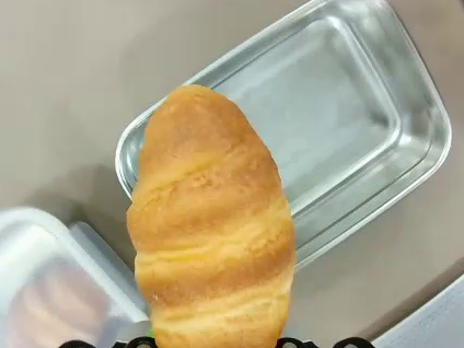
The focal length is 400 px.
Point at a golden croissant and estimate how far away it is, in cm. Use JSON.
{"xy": [209, 246], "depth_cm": 9.8}
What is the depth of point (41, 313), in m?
0.252
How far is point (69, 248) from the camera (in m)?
0.218
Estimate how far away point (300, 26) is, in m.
0.240
